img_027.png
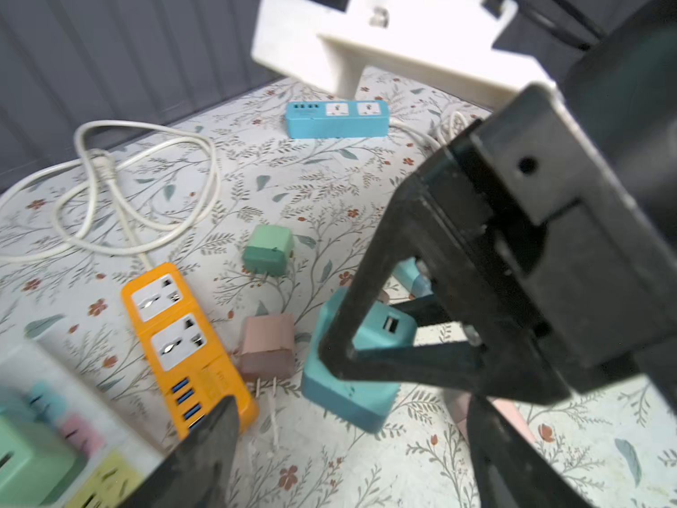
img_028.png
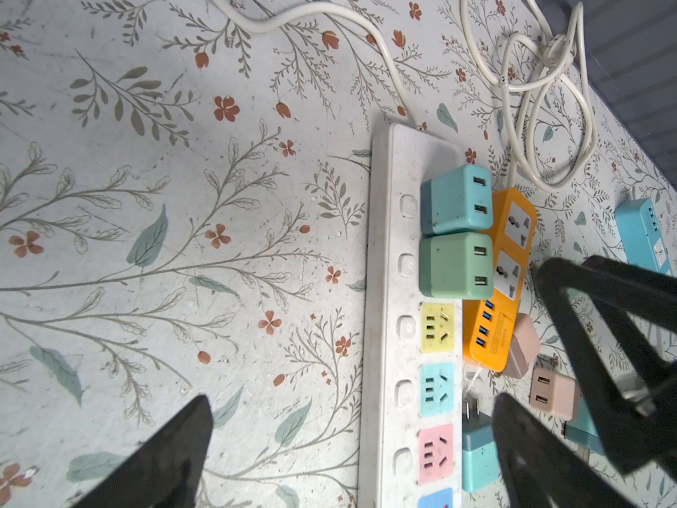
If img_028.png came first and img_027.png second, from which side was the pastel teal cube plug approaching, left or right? right
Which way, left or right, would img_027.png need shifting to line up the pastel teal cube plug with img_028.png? right
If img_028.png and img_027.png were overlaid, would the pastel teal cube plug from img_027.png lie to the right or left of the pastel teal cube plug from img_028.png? left
